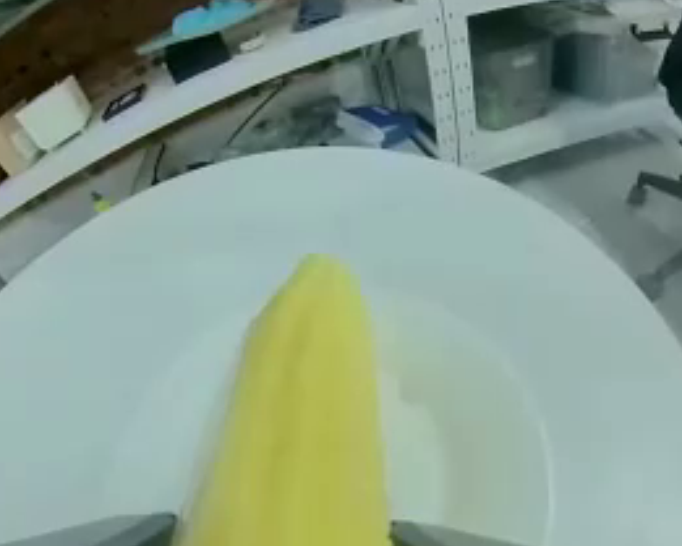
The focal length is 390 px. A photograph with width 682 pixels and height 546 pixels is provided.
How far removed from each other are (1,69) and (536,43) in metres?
1.69

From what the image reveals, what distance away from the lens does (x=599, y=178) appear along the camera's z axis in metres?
1.15

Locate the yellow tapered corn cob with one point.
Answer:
[283, 453]

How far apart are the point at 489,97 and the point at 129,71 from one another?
3.848 ft

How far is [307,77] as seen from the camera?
1.36 metres

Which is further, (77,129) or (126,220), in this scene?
(77,129)

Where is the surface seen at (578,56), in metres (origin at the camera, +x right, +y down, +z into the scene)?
(0.723, -0.662, 1.074)

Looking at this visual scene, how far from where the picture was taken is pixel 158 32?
46.25 inches

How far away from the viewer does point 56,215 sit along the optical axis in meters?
1.44

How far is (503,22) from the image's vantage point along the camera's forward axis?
1063mm

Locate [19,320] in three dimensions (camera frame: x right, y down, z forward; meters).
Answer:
(-0.254, 0.031, 0.251)

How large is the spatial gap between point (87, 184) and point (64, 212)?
0.602ft

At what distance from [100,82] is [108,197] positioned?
17.16 inches

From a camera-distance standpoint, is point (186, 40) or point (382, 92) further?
point (382, 92)

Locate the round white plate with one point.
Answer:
(617, 427)

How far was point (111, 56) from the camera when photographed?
1.16m

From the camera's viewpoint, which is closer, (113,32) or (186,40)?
(186,40)

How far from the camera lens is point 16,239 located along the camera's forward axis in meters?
1.44

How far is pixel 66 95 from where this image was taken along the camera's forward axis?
768 mm
